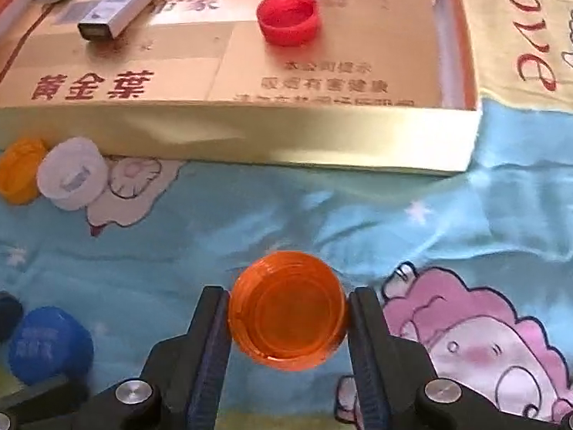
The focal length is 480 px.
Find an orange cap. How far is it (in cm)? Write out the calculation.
Pixel: (288, 310)
Edge pixels: (228, 306), (348, 314)
Span in the image = √((348 - 228)² + (314 - 306)²) = 120 px
Actual span ≈ 3.0 cm
Depth = focal length × actual span / span in the image = 480 × 3.0 / 120 = 12.0 cm
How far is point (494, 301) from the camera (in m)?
0.14
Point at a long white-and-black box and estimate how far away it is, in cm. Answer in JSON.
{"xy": [128, 1], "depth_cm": 24.9}
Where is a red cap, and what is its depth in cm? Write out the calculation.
Pixel: (288, 18)
Edge pixels: (259, 25), (319, 13)
Span in the image = √((319 - 259)² + (25 - 13)²) = 61 px
Actual span ≈ 3.1 cm
Depth = focal length × actual span / span in the image = 480 × 3.1 / 61 = 24.4 cm
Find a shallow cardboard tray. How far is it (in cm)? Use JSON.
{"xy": [178, 128], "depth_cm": 17.5}
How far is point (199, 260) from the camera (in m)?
0.16
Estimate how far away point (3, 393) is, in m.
0.14
